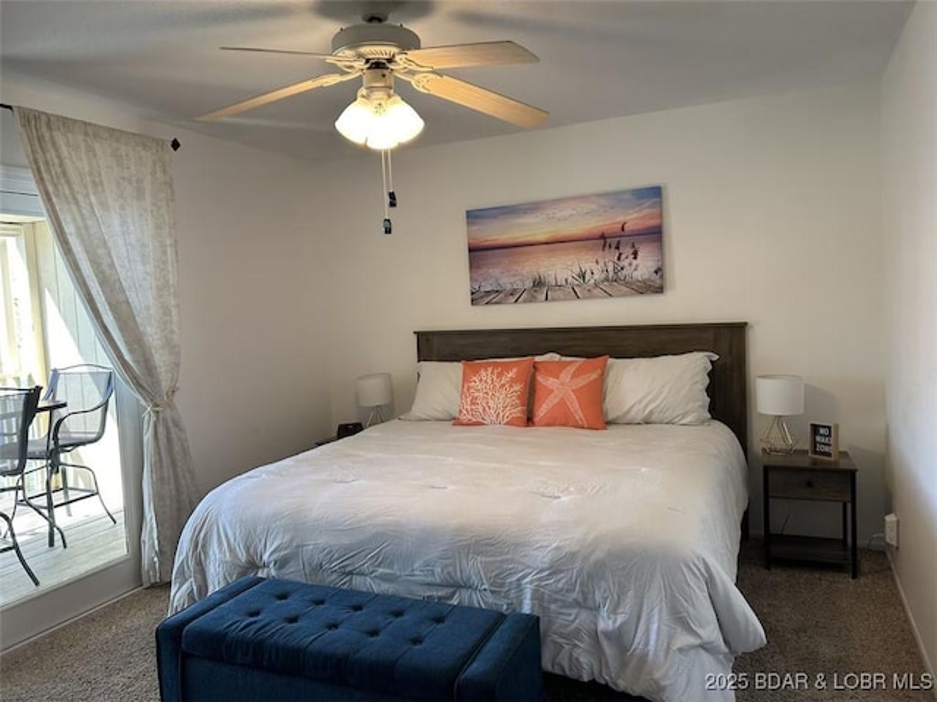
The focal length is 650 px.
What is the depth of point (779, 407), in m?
3.211
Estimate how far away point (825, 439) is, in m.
3.177
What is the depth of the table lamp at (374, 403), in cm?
414.5
